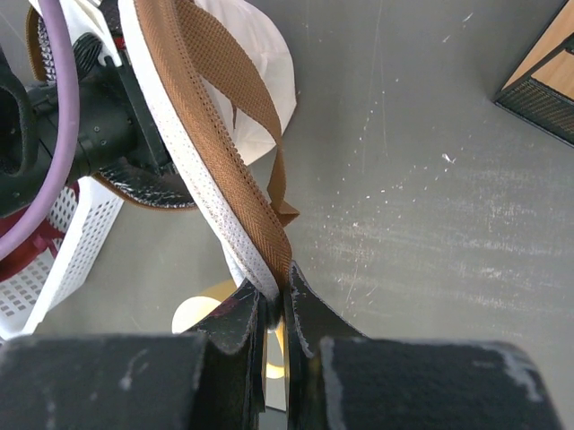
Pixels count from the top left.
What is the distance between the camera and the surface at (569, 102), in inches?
8.5 inches
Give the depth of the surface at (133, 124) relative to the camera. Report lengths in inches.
9.1 inches
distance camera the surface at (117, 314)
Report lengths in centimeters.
50.4 centimeters
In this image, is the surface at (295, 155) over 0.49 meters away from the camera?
no
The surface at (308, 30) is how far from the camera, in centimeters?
35.4 centimeters
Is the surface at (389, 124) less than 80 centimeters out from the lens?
yes
